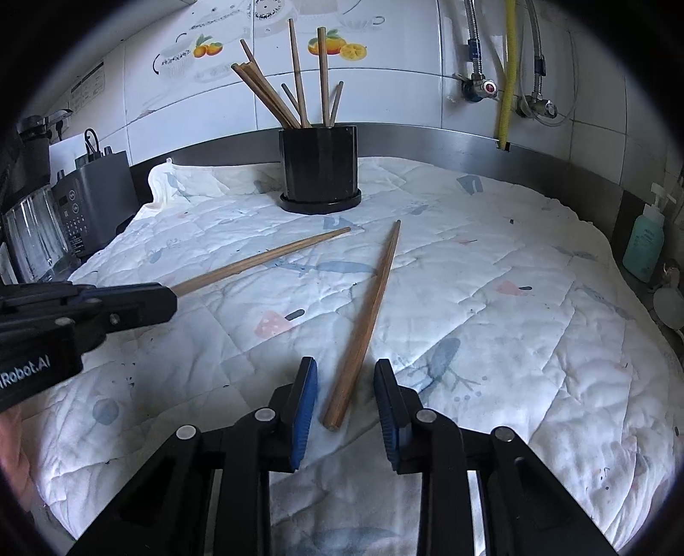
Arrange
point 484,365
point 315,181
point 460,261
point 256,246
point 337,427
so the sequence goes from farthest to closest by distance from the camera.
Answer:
point 315,181 → point 256,246 → point 460,261 → point 484,365 → point 337,427

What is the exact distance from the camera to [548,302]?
6.42 inches

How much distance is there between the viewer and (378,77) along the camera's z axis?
1.086 ft

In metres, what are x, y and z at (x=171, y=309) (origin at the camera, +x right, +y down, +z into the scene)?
(-0.091, 0.008, 0.117)

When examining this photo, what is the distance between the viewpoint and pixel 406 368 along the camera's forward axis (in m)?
0.131

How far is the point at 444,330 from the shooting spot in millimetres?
149

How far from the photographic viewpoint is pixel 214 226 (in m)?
0.300

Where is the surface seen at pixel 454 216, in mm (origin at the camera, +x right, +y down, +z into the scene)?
(146, -103, 311)

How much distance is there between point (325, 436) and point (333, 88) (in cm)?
48.4

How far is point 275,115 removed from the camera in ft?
0.814

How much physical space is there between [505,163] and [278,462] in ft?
1.773

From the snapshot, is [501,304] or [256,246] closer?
[501,304]

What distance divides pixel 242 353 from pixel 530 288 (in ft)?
0.729

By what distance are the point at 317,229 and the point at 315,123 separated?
0.256 metres

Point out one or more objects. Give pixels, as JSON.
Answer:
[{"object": "appliance", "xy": [92, 197]}, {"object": "soap bottle", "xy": [644, 246]}]

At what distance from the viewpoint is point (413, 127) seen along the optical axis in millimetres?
364

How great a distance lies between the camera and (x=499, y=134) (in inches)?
14.16

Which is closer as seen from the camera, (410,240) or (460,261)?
(460,261)
